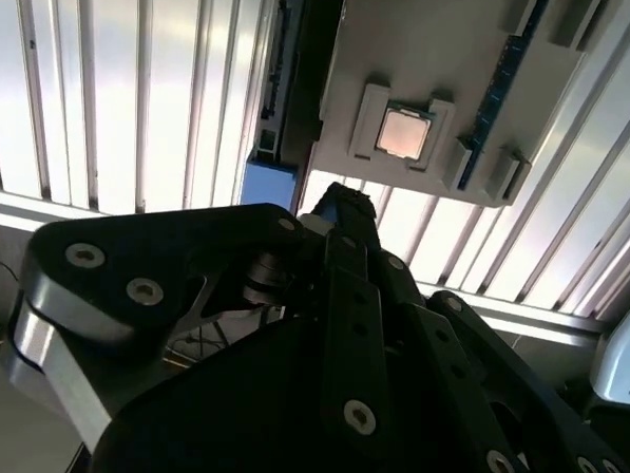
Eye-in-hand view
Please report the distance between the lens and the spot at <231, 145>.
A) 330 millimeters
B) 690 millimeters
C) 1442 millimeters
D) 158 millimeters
A
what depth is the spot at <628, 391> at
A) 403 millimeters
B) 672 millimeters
A
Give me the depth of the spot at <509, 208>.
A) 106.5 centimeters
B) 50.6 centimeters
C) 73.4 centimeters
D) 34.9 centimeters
D
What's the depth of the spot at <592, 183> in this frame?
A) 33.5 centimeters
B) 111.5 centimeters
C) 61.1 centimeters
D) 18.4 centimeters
A
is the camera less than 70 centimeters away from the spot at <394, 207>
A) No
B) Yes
B
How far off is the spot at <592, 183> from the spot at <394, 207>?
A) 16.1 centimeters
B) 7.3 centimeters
A
